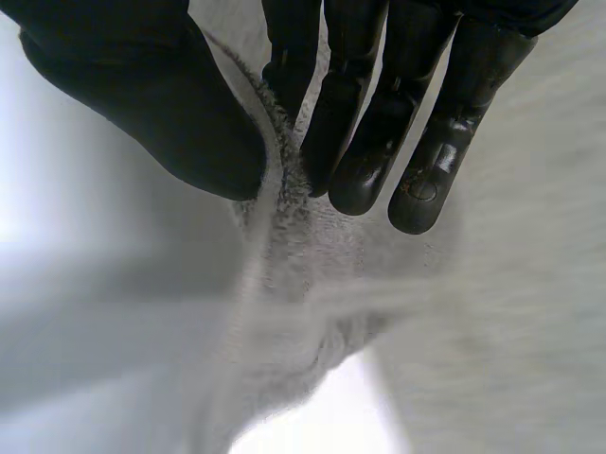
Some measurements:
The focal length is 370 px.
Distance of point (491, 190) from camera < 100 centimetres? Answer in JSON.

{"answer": true}

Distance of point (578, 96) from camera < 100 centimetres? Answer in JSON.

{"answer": true}

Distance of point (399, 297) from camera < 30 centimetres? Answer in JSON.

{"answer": false}

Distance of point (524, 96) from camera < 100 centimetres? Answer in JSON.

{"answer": true}

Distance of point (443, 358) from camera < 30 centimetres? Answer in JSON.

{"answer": false}

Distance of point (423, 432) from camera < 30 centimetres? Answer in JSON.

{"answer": false}

